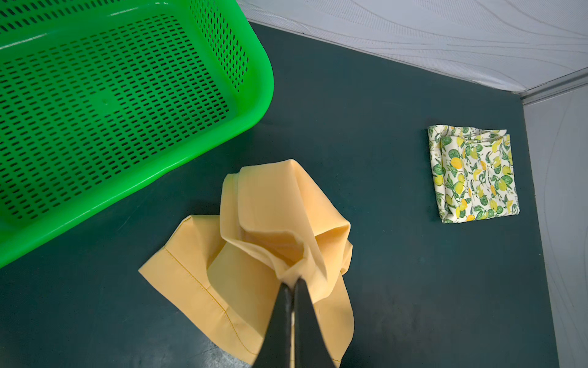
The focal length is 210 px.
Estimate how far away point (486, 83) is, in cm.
50.9
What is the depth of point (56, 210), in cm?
17.7
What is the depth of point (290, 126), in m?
0.346
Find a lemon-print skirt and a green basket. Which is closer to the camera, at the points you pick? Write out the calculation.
Lemon-print skirt: at (470, 152), depth ≈ 42.8 cm
Green basket: at (131, 82), depth ≈ 28.3 cm
Comparison: 28.3 < 42.8
Closer to the camera: green basket
